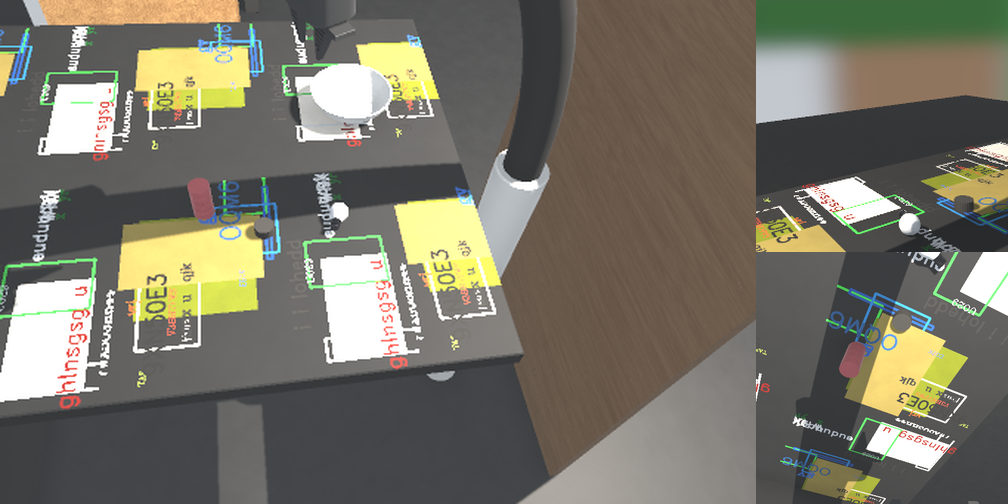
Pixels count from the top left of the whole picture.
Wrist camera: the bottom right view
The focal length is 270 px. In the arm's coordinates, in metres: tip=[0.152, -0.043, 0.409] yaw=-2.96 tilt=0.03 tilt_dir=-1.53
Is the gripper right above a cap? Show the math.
Cap: at (901, 320)
Spot straight below the gripper: (925, 281)
Offset right in the image ≈ -0.033 m
Offset up in the image ≈ -0.053 m
Image right, in the arm's axes = (cos(yaw), sin(yaw)) = (cos(-2.96), sin(-2.96)) = (-0.984, -0.181)
Image up, in the arm's axes = (-sin(yaw), cos(yaw)) = (0.181, -0.984)
Move = offset right × image right + offset up × image up = -0.033 × (-0.984, -0.181) + (-0.053) × (0.181, -0.984) = (0.023, 0.058) m
New position = tip + move = (0.152, -0.043) + (0.023, 0.058) = (0.175, 0.015) m
Length of the move = √(0.023² + 0.058²) = 0.062 m
Lined up (within 0.02 m)? 0.062 ≥ 0.02, so no
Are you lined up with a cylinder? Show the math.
Cylinder: at (852, 360)
Spot straight below the gripper: (925, 281)
Offset right in the image ≈ -0.104 m
Offset up in the image ≈ -0.100 m
Image right, in the arm's axes = (cos(yaw), sin(yaw)) = (cos(-2.96), sin(-2.96)) = (-0.984, -0.181)
Image up, in the arm's axes = (-sin(yaw), cos(yaw)) = (0.181, -0.984)
Move = offset right × image right + offset up × image up = -0.104 × (-0.984, -0.181) + (-0.100) × (0.181, -0.984) = (0.084, 0.117) m
New position = tip + move = (0.152, -0.043) + (0.084, 0.117) = (0.236, 0.074) m
Length of the move = √(0.084² + 0.117²) = 0.144 m
Lined up (within 0.02 m)? 0.144 ≥ 0.02, so no
